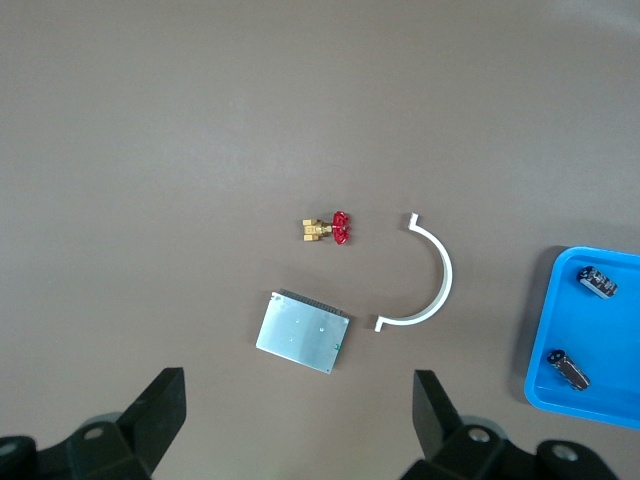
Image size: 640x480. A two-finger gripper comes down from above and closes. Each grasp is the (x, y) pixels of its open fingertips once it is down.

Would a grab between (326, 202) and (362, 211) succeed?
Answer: No

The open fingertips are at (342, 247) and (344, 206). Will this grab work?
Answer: Yes

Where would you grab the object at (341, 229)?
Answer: [[326, 227], [353, 226]]

